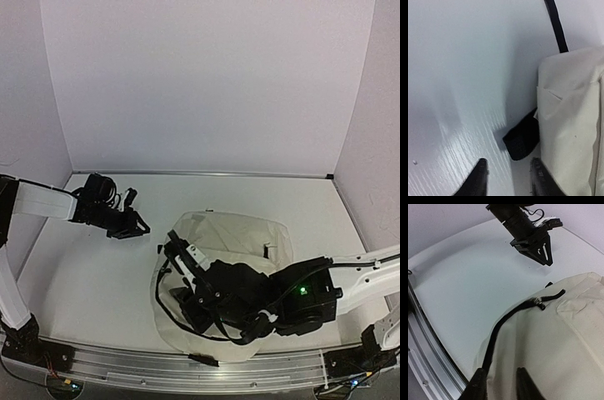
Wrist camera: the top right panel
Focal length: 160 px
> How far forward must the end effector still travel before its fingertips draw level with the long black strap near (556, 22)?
20 centimetres.
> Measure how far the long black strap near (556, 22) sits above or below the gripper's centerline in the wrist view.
7 centimetres up.
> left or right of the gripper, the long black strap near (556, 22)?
Right.
